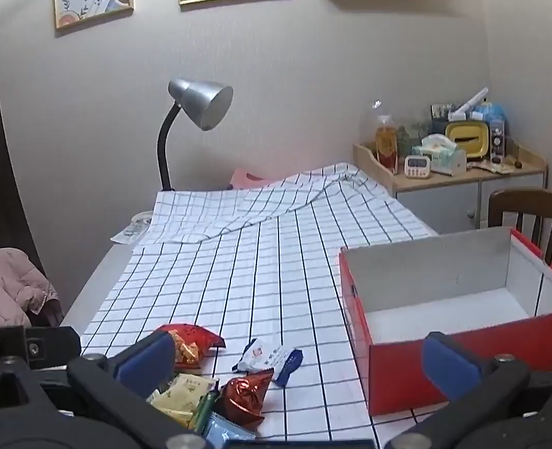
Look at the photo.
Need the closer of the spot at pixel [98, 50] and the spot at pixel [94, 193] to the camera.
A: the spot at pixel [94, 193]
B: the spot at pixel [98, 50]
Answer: B
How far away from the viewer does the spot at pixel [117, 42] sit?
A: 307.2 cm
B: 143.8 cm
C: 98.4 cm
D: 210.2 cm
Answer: C
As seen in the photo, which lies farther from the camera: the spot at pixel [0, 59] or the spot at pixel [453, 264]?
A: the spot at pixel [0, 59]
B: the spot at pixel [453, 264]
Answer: A
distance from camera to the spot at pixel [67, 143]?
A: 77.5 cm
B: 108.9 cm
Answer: B
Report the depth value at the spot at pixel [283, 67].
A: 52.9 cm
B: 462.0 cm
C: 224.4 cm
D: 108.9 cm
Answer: D
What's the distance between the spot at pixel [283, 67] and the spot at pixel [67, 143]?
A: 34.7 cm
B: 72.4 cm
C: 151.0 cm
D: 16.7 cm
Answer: B
